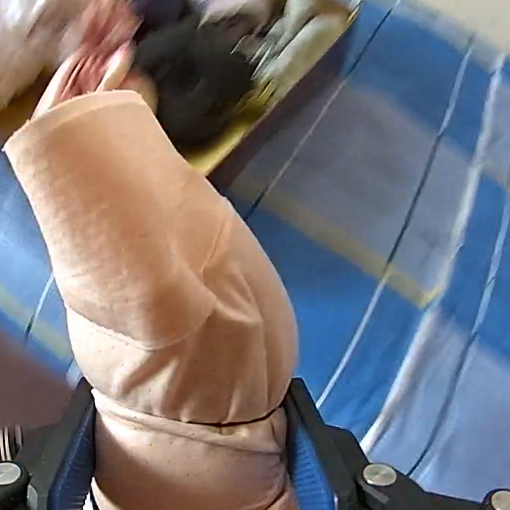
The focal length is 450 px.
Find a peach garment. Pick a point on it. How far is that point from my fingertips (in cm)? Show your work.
Where the fingertips would meet: at (201, 385), depth ~ 12.9 cm
Peach garment: at (181, 325), depth ~ 9.1 cm
Forward = object depth - fingertip depth = 9.1 - 12.9 = -3.8 cm
Right of the fingertips ~ -0.4 cm
Down from the fingertips ~ -2.4 cm
Total distance = sqrt(forward**2 + right**2 + down**2) = sqrt((-3.8)**2 + (-0.4)**2 + (-2.4)**2) = 4.5 cm
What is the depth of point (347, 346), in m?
0.278
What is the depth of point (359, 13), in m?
0.412
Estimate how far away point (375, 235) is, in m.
0.309
